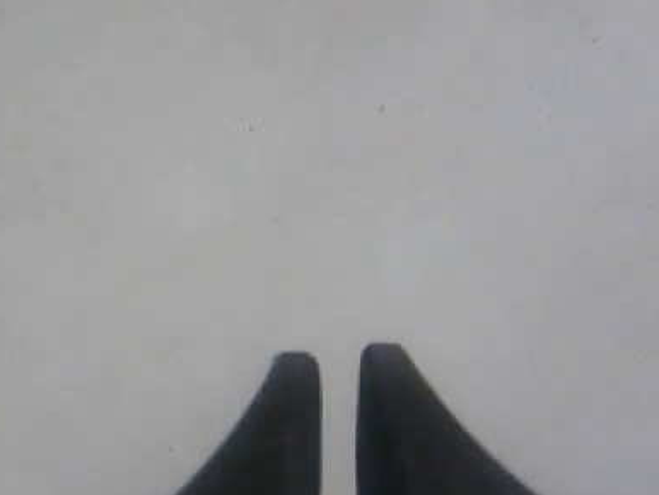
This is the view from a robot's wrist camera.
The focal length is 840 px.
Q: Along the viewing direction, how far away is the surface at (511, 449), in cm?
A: 32.1
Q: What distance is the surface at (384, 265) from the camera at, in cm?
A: 34.0
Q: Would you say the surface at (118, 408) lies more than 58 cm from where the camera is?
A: No
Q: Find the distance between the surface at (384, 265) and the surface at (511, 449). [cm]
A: 8.6
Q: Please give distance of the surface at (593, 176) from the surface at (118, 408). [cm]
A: 21.6
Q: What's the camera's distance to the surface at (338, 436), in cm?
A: 33.6
